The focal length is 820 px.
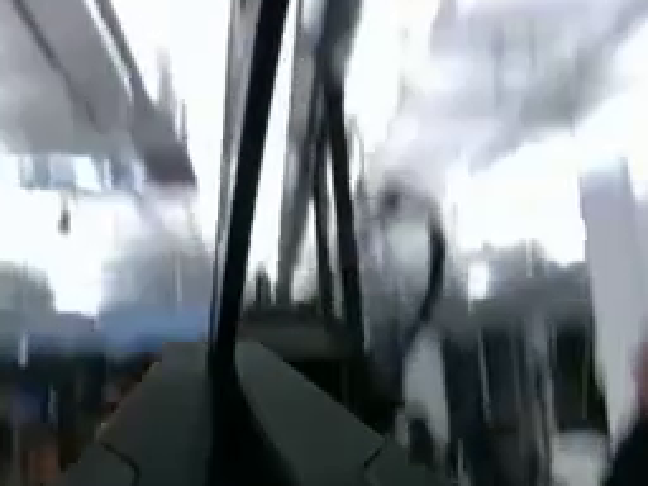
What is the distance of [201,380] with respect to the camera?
0.294ft

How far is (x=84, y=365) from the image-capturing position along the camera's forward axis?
180.40 inches

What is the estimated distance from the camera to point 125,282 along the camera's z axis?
467.0 centimetres

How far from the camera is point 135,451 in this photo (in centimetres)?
7.0

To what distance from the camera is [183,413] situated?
7.9 centimetres

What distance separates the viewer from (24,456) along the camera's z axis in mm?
4485

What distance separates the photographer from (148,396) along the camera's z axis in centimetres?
8.3

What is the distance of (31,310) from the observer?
4515mm

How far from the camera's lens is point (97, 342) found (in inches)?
181.16
